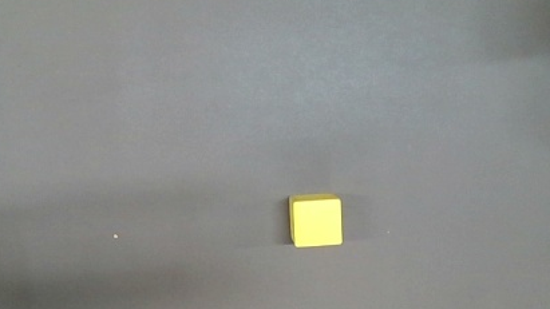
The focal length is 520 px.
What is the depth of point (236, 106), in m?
0.568
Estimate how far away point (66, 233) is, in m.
0.598
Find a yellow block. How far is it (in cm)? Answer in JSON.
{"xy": [313, 214], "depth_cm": 54.3}
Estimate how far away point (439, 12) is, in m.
0.546
